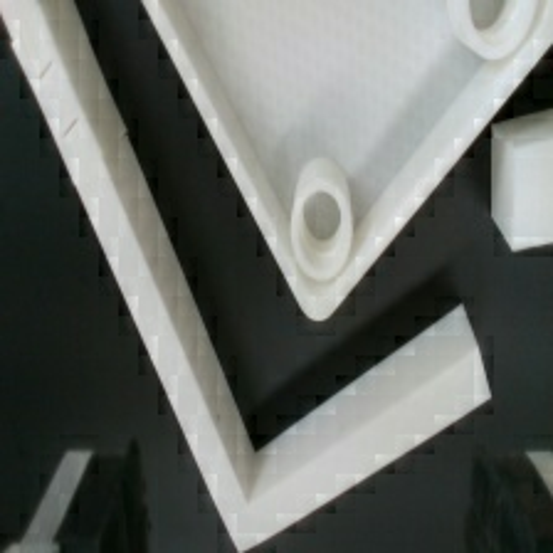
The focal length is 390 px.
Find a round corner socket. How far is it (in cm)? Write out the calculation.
Pixel: (322, 260)
Endpoints: (292, 219), (351, 219)
Size in pixels = 351 - 292 = 59 px
True size ≈ 3.2 cm
Distance = focal length * true size / size in pixels = 390 * 3.2 / 59 = 21.2 cm
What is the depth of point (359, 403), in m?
0.243
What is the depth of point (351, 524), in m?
0.291
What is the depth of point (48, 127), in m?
0.246
